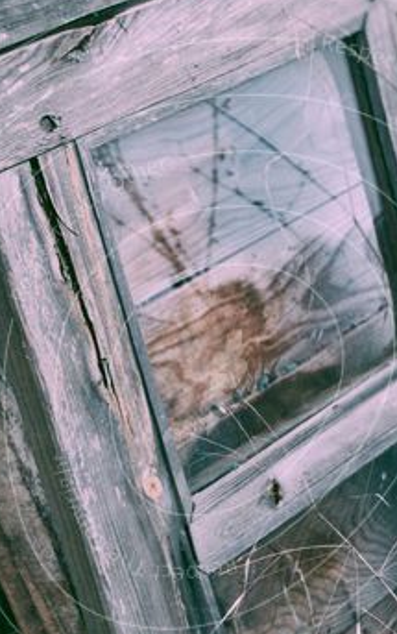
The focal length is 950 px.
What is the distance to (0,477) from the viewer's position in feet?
4.43

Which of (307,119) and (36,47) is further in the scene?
(307,119)

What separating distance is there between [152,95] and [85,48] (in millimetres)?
114

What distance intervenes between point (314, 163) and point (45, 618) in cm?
83

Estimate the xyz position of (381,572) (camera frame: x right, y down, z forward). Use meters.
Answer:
(0.32, 0.44, 1.60)

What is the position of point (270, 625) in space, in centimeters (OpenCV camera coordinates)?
(11, 49, 147)

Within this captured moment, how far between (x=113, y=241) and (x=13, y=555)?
48 centimetres

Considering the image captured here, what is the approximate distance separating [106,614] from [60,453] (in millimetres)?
238

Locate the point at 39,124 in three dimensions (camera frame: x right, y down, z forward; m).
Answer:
(-0.20, -0.24, 1.25)

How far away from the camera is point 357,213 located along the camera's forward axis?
162 cm

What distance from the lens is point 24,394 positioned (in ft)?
4.22

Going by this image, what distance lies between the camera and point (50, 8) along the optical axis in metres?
1.28

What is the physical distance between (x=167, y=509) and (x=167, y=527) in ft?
0.09

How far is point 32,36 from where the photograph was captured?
1.26m

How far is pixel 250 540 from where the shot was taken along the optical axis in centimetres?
140

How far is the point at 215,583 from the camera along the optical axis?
1.41m

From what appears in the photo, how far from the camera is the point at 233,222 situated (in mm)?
1466

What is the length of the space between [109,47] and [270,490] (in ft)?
2.17

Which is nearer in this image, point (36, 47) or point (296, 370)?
point (36, 47)

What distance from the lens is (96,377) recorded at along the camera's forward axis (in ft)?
4.20
